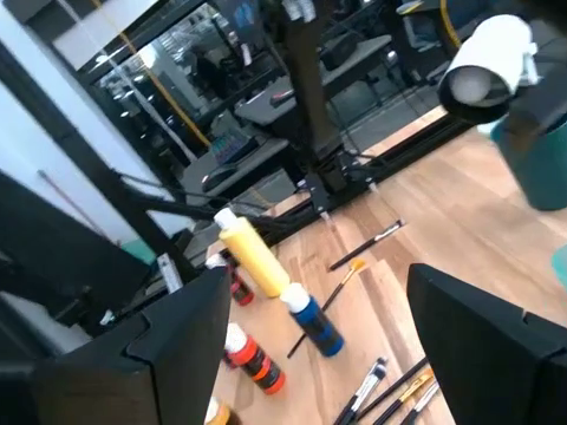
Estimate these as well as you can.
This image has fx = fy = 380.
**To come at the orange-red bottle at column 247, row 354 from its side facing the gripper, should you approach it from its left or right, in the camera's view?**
Right

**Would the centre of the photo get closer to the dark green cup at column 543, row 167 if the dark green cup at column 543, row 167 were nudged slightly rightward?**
No

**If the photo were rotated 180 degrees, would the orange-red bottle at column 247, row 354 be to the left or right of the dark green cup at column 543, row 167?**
Right

